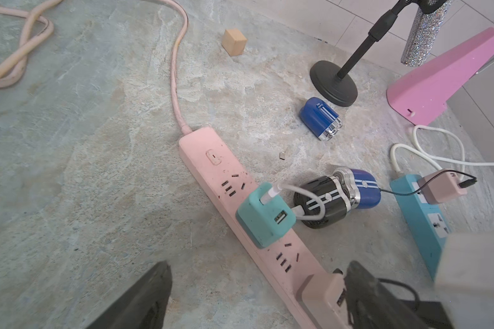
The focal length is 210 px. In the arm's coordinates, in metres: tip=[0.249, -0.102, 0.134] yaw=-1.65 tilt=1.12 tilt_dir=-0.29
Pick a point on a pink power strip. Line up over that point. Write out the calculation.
Pink power strip: at (287, 262)
Going straight down, the gripper lands at: (202, 288)
Gap right in the image ~ 0.079 m
Gap up in the image ~ 0.021 m
Image right, in the arm's axes = (cos(yaw), sin(yaw)) = (cos(-1.65), sin(-1.65)) = (-0.079, -0.997)
Image up, in the arm's axes = (-sin(yaw), cos(yaw)) = (0.997, -0.079)
Move = gap right * image right + gap up * image up = 0.079 * (-0.079, -0.997) + 0.021 * (0.997, -0.079) = (0.015, -0.080) m
Goal = tip + move = (0.249, -0.102) + (0.015, -0.080) = (0.264, -0.182) m
Length of the move = sqrt(0.015**2 + (-0.080)**2) = 0.081 m
Already lined up (within 0.02 m)? 0.081 >= 0.02, so no
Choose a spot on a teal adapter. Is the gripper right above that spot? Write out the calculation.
Teal adapter: at (266, 221)
Going straight down, the gripper lands at: (202, 288)
Gap right in the image ~ 0.040 m
Gap up in the image ~ 0.046 m
Image right, in the arm's axes = (cos(yaw), sin(yaw)) = (cos(-1.65), sin(-1.65)) = (-0.079, -0.997)
Image up, in the arm's axes = (-sin(yaw), cos(yaw)) = (0.997, -0.079)
Move = gap right * image right + gap up * image up = 0.040 * (-0.079, -0.997) + 0.046 * (0.997, -0.079) = (0.043, -0.044) m
Goal = tip + move = (0.249, -0.102) + (0.043, -0.044) = (0.292, -0.146) m
Length of the move = sqrt(0.043**2 + (-0.044)**2) = 0.062 m
Lined up (within 0.02 m)? 0.062 >= 0.02, so no
